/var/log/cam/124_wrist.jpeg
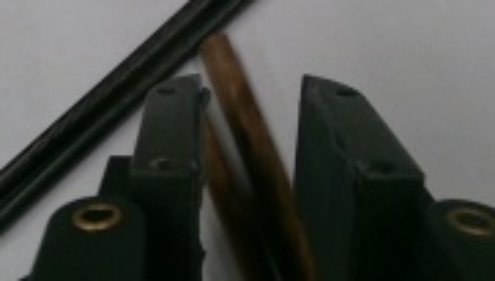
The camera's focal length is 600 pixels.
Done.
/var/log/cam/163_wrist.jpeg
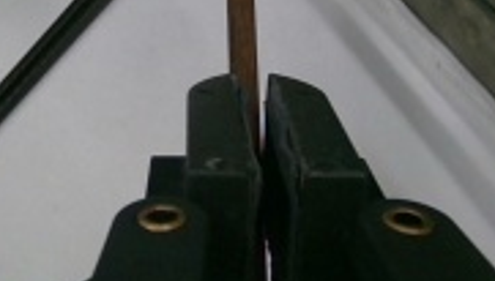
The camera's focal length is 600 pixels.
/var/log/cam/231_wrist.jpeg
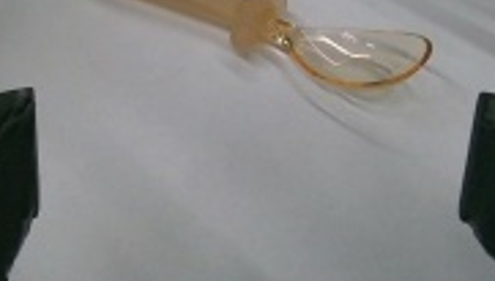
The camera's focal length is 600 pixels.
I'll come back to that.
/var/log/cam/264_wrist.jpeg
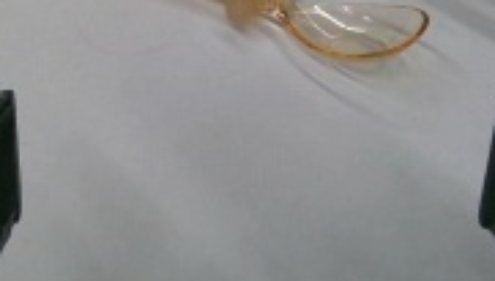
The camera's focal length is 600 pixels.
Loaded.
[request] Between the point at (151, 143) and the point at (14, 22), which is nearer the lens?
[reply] The point at (151, 143).
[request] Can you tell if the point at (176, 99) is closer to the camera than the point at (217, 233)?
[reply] No.
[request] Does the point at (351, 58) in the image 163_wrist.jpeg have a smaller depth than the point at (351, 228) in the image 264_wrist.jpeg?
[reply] No.
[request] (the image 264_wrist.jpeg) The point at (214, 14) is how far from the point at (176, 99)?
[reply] 37 mm.
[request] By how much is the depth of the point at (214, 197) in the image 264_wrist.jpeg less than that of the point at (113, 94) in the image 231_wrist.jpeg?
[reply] 29 mm.
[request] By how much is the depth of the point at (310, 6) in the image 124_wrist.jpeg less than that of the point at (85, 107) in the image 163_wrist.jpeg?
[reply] 73 mm.
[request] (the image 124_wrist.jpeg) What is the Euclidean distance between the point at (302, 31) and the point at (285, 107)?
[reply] 19 mm.
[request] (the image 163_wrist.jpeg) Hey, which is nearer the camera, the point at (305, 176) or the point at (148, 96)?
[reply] The point at (305, 176).
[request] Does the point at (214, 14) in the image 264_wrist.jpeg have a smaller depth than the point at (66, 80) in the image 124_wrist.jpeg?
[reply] No.
